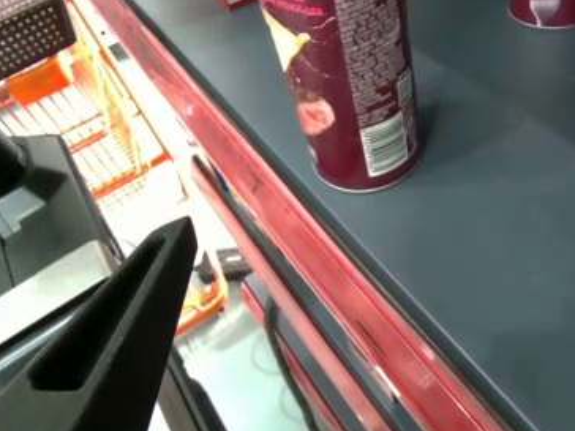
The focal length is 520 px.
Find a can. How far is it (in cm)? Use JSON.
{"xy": [334, 8], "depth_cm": 22.1}
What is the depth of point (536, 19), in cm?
35.9
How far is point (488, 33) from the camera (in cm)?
37.3
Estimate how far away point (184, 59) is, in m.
0.43
